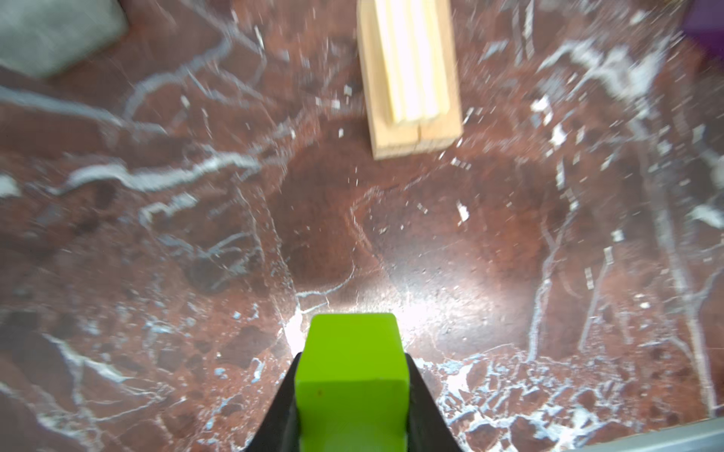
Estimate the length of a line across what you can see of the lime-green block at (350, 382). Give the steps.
Physical span ~ 3.0 cm
Edge pixels: (295, 382), (408, 382)
Span in the image = 408 - 295 = 113 px
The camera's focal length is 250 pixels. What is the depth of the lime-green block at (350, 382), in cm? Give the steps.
Depth = focal length * physical span / span in the image = 250 * 3.0 / 113 = 6.6 cm
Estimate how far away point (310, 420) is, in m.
0.068
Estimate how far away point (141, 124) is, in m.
0.159
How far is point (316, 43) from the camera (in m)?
0.163
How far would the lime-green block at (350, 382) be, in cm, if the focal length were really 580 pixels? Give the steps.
Depth = focal length * physical span / span in the image = 580 * 3.0 / 113 = 15.4 cm
